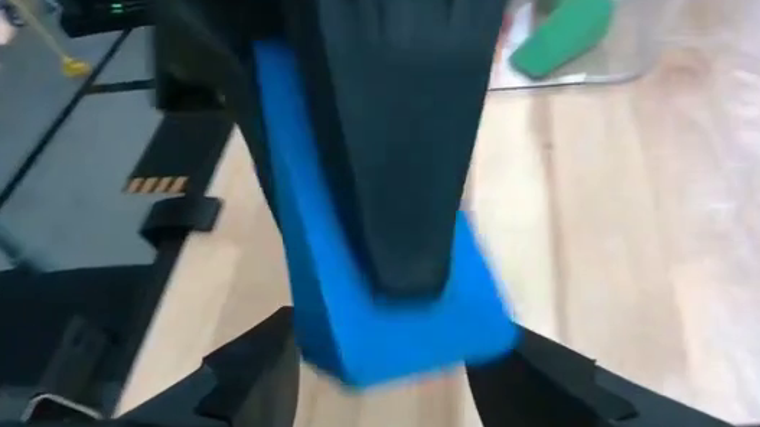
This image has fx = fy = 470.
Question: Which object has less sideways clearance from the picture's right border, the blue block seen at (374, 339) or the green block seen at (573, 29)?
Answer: the green block

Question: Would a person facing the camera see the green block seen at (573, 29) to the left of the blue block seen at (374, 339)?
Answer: yes

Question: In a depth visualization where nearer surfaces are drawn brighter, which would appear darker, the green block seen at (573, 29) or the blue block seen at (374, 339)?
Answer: the green block

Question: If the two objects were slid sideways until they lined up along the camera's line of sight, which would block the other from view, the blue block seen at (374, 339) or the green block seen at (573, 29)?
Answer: the blue block

